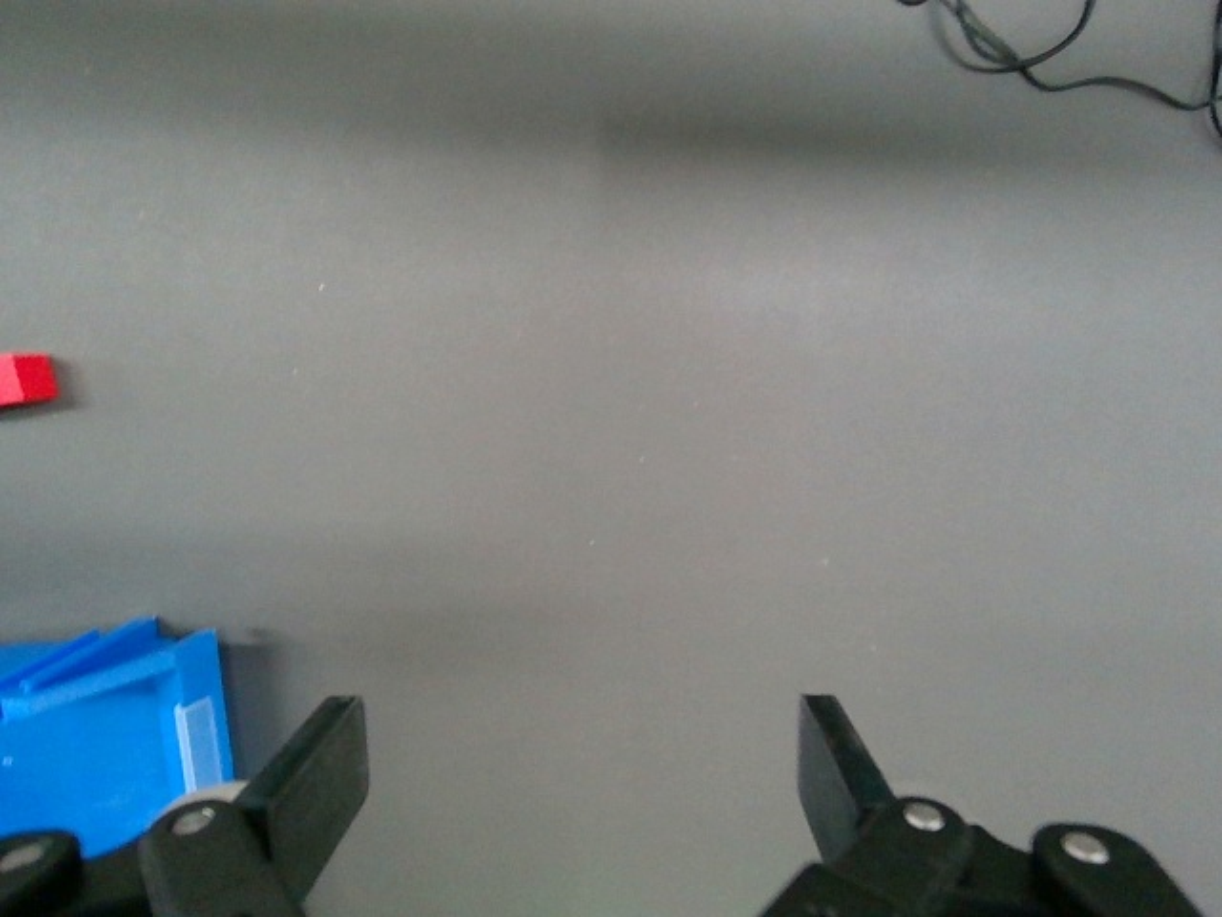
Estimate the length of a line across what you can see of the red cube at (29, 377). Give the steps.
Physical size ≈ 3.8 cm
Opposite edges: (29, 354), (29, 404)
Apparent size = 404 - 354 = 50 px
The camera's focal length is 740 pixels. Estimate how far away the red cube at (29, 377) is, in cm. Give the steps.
Depth = focal length · physical size / apparent size = 740 · 3.8 / 50 = 56.2 cm
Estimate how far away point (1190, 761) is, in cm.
62.4
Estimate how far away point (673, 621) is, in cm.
60.9
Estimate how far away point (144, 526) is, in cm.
60.0
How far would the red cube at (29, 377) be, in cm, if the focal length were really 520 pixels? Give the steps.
Depth = focal length · physical size / apparent size = 520 · 3.8 / 50 = 39.5 cm
